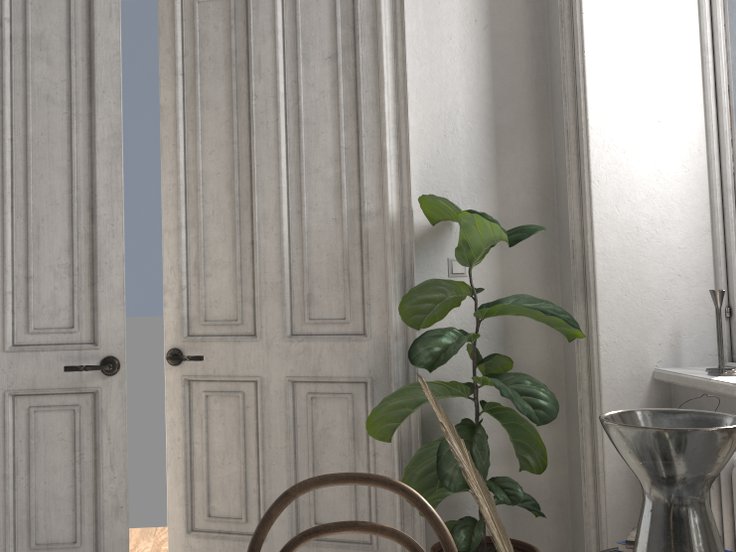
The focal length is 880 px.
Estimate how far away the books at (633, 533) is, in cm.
231.4
